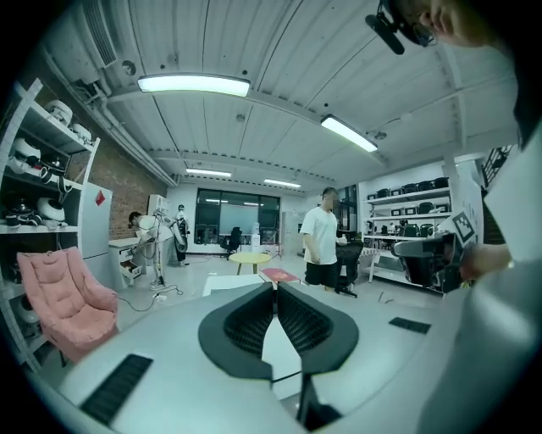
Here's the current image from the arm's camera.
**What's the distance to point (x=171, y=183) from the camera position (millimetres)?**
3811 mm

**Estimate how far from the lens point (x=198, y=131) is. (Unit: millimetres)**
2037 mm

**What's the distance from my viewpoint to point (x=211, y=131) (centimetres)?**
208.3 cm

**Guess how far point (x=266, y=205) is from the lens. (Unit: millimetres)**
5461 mm

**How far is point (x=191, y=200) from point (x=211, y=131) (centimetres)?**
325.6 cm

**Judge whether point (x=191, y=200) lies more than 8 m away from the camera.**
no

